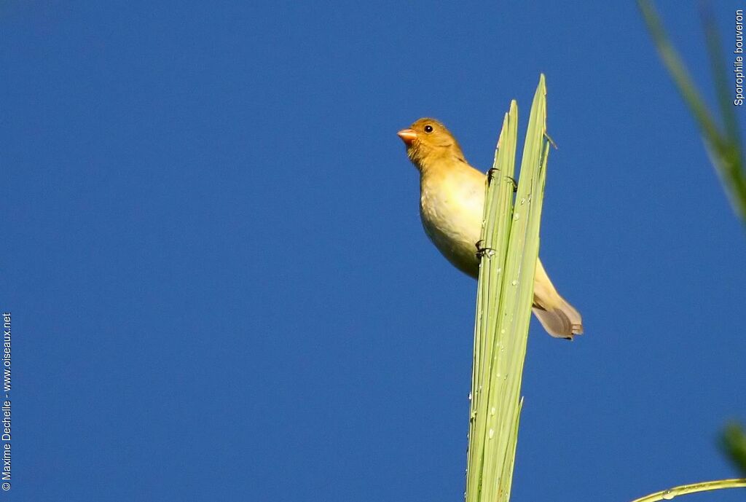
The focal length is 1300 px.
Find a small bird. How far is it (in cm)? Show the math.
Pixel: (467, 216)
Edges: (403, 130), (568, 339)
Size in the image = √((568 − 403)² + (339 − 130)²) = 266 px
Physical size ≈ 10.2 cm
Distance = focal length × physical size ÷ size in the image = 1300 × 10.2 ÷ 266 = 49.8 cm
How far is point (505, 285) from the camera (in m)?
0.251
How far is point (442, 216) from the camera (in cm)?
49.3
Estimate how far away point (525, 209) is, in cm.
25.5
